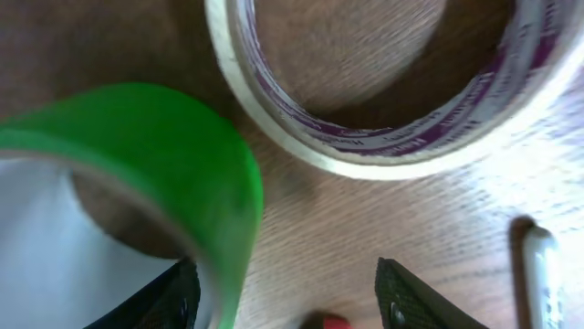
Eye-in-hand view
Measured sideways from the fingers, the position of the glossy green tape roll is 37 millimeters to the left.
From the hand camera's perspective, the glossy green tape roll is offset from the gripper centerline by 47 millimeters up.
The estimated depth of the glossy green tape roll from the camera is 73 millimeters.
